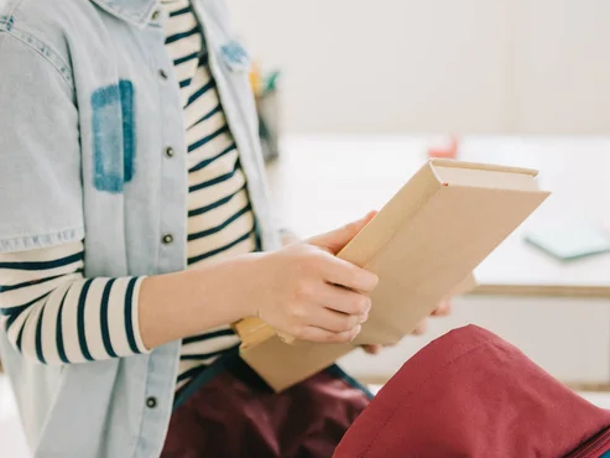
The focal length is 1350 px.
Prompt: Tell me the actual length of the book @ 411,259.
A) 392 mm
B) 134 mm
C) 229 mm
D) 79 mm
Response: C

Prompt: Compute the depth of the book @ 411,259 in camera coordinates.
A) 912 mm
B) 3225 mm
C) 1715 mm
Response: A

